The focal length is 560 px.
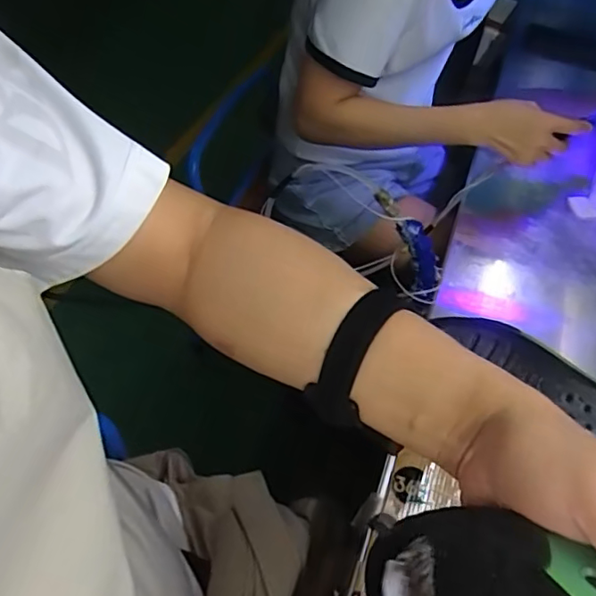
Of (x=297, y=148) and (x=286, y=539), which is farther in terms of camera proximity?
(x=297, y=148)

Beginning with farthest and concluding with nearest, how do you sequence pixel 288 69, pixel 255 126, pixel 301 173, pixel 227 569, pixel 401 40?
pixel 255 126 → pixel 301 173 → pixel 288 69 → pixel 401 40 → pixel 227 569

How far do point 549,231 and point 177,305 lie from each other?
51.0 cm

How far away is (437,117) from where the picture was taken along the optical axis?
65.7 cm

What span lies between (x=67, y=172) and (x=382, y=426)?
21.1 cm

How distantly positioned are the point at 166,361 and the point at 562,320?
0.766 meters

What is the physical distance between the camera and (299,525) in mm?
620

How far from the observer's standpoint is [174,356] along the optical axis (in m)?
1.128

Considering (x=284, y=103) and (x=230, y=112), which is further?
(x=230, y=112)

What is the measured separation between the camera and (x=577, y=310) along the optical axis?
1.998 feet

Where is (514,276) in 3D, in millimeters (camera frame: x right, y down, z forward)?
(260, -27, 650)

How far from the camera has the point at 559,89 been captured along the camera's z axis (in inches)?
40.66

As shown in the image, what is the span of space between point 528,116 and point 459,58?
24.02 inches

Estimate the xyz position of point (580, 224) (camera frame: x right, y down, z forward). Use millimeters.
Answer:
(374, -97, 707)

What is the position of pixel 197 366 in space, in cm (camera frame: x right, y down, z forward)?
(-19.6, 13.2, 112.7)

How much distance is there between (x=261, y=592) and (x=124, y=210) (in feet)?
1.340

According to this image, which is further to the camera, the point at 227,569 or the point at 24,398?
the point at 227,569

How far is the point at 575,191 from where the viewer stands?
713 millimetres

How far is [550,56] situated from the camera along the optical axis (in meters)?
0.999

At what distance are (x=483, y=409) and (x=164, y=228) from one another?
21.7 cm

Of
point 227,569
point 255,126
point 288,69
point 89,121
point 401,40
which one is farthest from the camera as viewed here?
point 255,126

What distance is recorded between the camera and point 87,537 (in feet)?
0.901

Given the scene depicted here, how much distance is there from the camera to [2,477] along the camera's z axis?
0.230m
